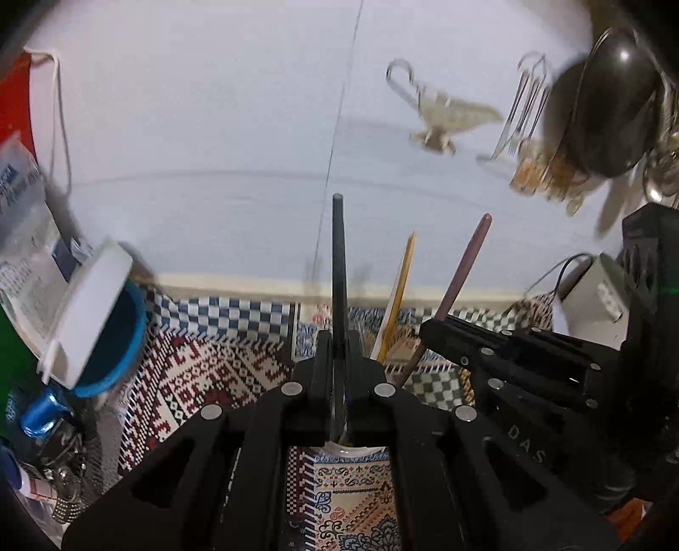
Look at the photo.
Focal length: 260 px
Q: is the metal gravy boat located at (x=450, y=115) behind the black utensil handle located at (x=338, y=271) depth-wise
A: yes
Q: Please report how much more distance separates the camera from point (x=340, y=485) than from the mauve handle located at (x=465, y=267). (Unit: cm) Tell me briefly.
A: It's 6.1 centimetres farther away.
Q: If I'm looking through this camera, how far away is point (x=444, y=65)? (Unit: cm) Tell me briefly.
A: About 16.1 centimetres from the camera.
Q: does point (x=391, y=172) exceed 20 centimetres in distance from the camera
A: yes
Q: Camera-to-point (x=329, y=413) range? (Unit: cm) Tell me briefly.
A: It's roughly 7.0 centimetres from the lens.
